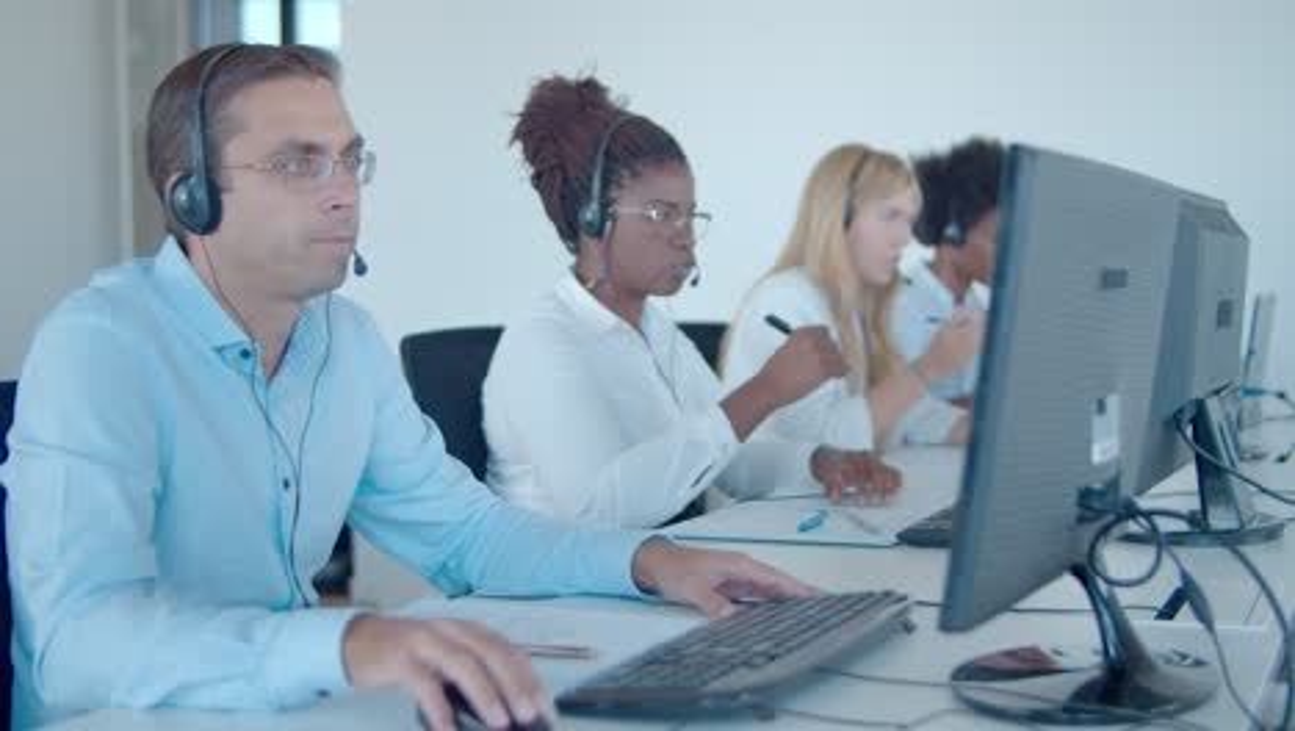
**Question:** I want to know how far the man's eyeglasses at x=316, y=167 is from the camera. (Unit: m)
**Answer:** 2.34 m

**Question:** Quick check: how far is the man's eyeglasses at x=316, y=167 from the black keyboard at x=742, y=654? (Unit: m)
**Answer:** 0.63 m

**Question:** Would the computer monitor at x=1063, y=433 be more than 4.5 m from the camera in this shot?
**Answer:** nope

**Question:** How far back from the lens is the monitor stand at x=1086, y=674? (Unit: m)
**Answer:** 2.06 m

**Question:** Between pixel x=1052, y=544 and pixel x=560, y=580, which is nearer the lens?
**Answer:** pixel x=1052, y=544

